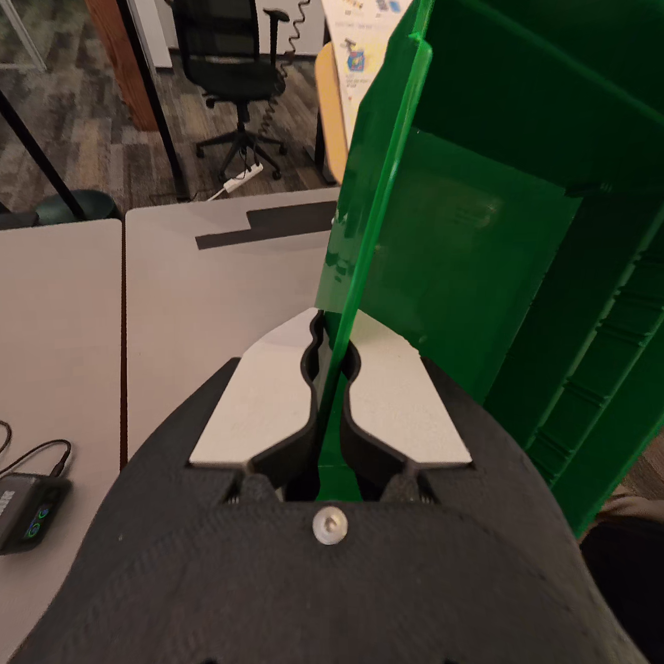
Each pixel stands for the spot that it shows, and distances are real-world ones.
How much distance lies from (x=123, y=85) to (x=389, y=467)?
3022mm

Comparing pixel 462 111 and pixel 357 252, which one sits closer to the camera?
pixel 357 252

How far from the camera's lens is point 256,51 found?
5.965 feet

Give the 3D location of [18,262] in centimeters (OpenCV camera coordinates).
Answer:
(-62.1, -13.8, 55.3)

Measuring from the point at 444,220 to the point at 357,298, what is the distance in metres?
0.130

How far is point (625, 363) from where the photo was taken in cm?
17.8

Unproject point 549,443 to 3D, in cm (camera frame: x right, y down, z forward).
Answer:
(16.6, 8.5, 21.2)

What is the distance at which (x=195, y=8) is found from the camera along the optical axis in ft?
5.050

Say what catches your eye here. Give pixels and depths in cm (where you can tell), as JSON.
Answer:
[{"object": "cable", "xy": [63, 461]}, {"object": "office chair", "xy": [233, 72], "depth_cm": 169.5}, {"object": "empty green bin", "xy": [467, 258], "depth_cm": 20.2}]

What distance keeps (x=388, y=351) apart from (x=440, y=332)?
139 millimetres

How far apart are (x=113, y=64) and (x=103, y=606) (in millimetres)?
3002

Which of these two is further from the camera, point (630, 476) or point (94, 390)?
point (630, 476)

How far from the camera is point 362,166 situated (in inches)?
4.37

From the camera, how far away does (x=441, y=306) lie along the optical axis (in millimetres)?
211

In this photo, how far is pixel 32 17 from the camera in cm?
342.1

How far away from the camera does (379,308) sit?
198 mm

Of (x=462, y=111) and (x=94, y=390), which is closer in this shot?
(x=462, y=111)

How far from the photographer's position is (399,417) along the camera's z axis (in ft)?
0.240
